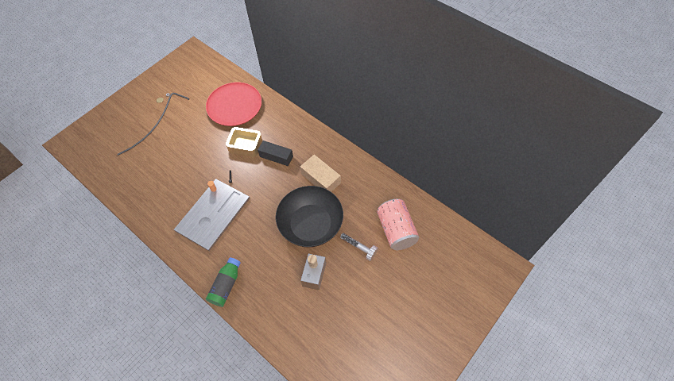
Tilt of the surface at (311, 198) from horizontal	44 degrees
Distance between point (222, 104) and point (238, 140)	15 centimetres
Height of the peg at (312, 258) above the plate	3 centimetres
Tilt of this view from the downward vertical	30 degrees
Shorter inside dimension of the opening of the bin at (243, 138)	5 centimetres
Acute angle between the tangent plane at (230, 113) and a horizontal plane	0 degrees
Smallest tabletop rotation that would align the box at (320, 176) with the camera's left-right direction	44 degrees
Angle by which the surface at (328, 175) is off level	0 degrees
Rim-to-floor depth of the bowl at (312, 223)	4 centimetres
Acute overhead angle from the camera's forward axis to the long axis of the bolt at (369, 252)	54 degrees
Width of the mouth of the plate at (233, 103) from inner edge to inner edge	16 centimetres
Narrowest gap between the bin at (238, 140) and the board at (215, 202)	9 centimetres
